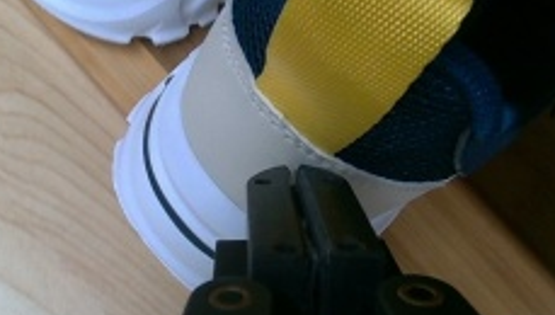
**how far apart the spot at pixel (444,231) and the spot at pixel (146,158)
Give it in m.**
Around 0.110 metres.

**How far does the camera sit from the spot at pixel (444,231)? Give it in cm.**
Around 19.4 centimetres.

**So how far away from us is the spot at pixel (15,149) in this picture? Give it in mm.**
Around 167 millimetres.

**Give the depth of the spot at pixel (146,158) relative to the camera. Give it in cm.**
Around 15.4 centimetres.

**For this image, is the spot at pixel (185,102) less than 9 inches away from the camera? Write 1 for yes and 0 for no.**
1

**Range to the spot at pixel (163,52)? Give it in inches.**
Around 7.3 inches.

